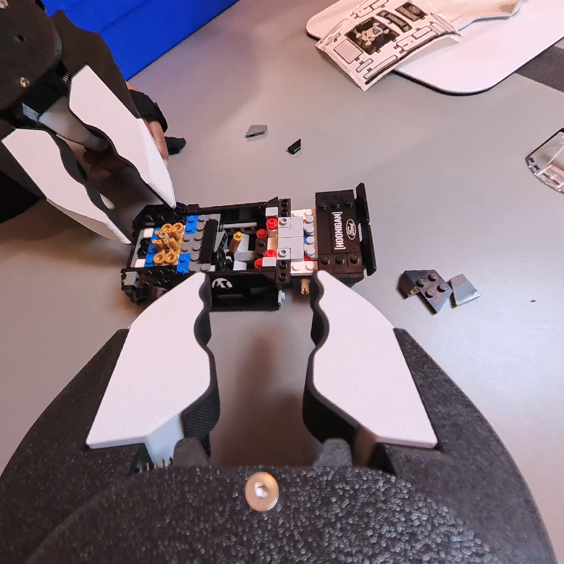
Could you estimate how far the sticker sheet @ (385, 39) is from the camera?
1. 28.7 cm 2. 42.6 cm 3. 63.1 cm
1
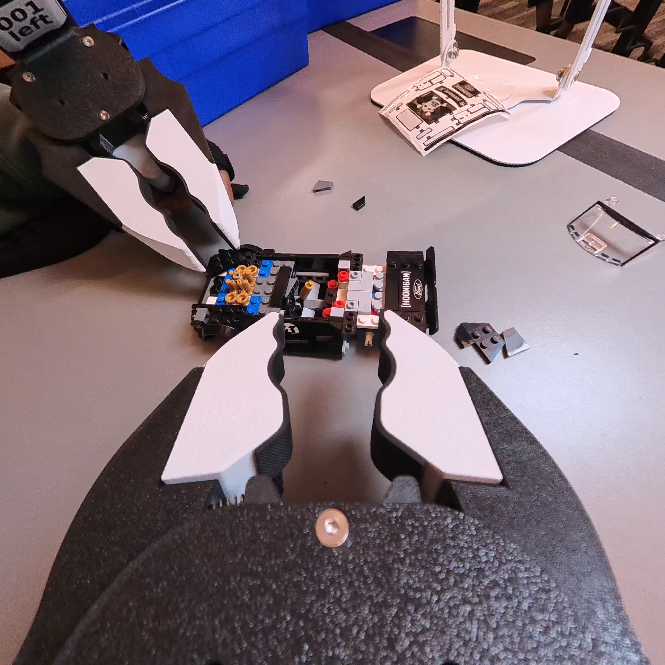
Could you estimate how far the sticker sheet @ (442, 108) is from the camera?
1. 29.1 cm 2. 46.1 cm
1
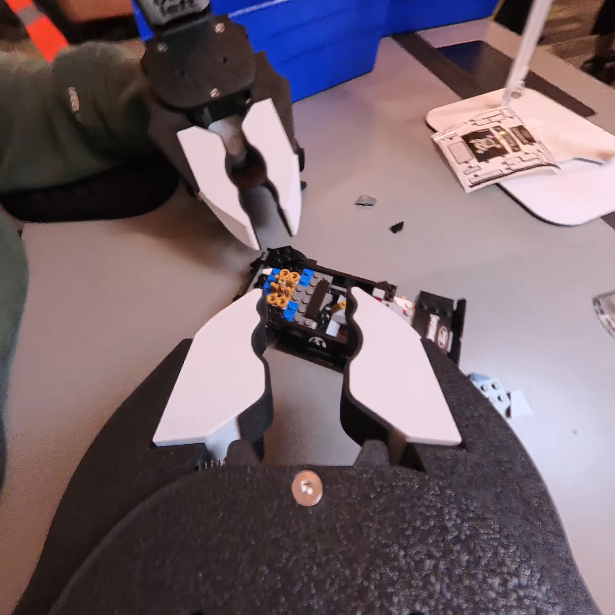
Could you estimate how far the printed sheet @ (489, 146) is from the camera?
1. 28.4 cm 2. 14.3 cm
1
